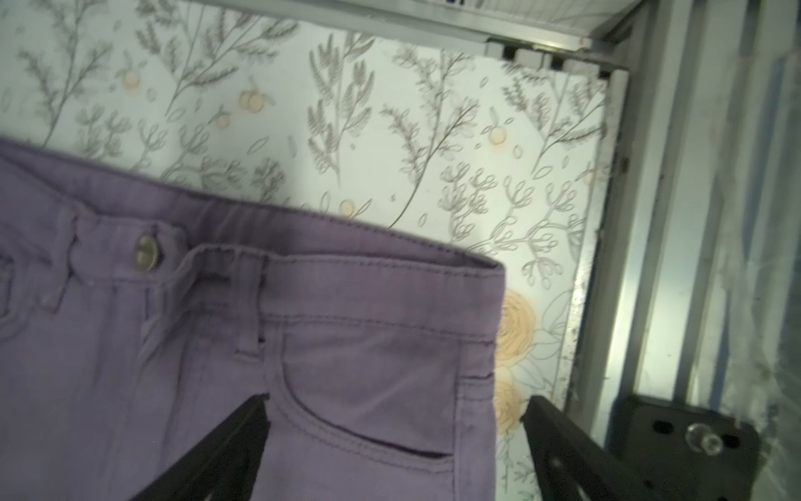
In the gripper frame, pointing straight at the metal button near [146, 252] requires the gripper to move up.
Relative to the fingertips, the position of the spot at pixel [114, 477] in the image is lower.
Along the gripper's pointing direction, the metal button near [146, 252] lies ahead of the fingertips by 6.5 cm.
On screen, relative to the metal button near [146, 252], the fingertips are lower.
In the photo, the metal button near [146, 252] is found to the left of the gripper.
